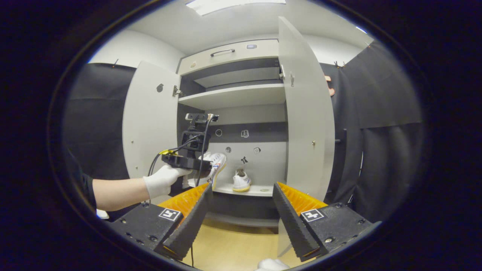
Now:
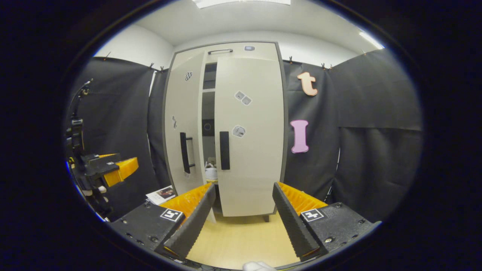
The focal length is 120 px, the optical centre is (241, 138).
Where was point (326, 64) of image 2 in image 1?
[339, 61]
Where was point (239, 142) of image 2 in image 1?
[248, 147]
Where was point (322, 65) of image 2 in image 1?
[335, 63]
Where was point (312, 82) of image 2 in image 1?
[328, 81]
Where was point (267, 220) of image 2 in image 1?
[277, 232]
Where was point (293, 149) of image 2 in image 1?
hidden
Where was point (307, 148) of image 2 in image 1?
hidden
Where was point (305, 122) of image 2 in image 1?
hidden
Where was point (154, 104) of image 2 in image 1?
hidden
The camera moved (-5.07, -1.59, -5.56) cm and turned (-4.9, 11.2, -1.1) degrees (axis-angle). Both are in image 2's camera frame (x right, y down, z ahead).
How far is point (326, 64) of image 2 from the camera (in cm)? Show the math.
In image 1: (339, 61)
Lens distortion: too large to triangulate
Estimated depth ~ 82.6 cm
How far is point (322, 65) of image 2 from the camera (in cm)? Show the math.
In image 1: (335, 63)
Lens distortion: too large to triangulate
Estimated depth ~ 84.3 cm
